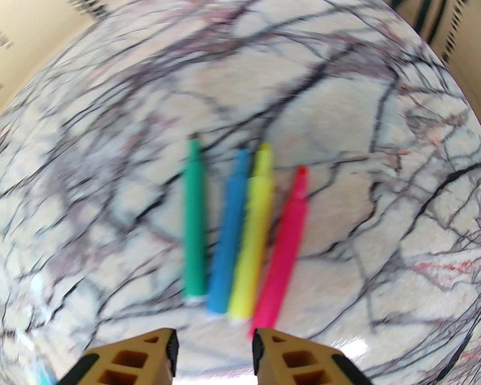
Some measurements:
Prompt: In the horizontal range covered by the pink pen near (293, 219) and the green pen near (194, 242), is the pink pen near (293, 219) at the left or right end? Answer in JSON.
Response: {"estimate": "right"}

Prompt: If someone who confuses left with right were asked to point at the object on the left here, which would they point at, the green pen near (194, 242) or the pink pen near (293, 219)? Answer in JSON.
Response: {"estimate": "the pink pen"}

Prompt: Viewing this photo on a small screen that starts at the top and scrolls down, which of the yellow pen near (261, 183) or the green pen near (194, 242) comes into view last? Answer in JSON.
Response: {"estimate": "the green pen"}

